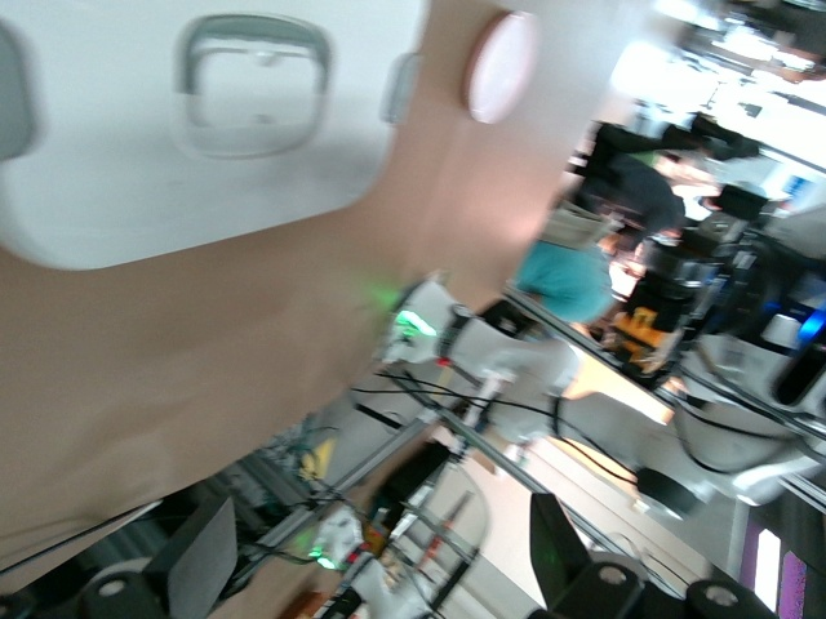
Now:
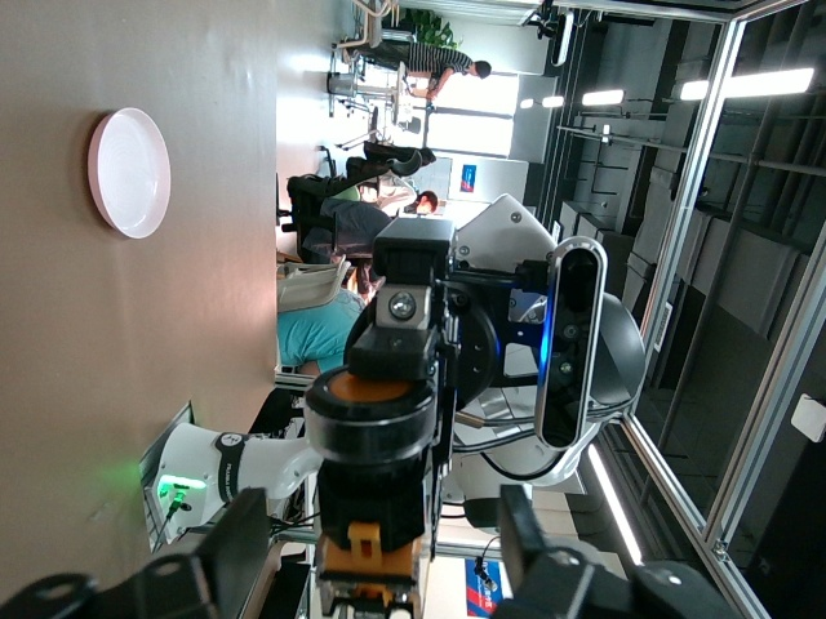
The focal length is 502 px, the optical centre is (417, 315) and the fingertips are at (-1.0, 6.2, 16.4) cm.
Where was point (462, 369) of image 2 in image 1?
[731, 300]
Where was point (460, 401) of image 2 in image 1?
[708, 327]
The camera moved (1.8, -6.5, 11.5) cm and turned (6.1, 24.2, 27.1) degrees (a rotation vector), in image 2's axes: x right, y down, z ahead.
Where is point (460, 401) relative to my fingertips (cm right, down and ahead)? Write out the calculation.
Match in image 1: (708, 327)
Lens distortion: small
With the camera's turn undone = (708, 327) rotated by (-6.1, -24.2, -27.1) degrees = (464, 304)
Parallax in y = 304 - 401 = -97 px
Pixels from centre = 304 - 315 = -11 px
Depth = (focal length · move down - pixels from centre · move ahead) / parallax = (502 · (-6.5) - (-11) · 11.5) / (-97) = (-3263 - (-126.5)) / (-97) = -3136.5 / (-97) = 32.3 cm
Right of the camera = (x - centre x) · depth / focal length = (460 - 417) · 32.3 / 502 = 2.8 cm
Down from the camera = (y - centre y) · depth / focal length = (401 - 315) · 32.3 / 502 = 5.5 cm
Offset = (right, down, depth) - fingertips = (2.8, 5.5, 32.3) - (-1.0, 6.2, 16.4) = (3.8, -0.7, 15.9) cm
Would closing now pinch that exact spot? no
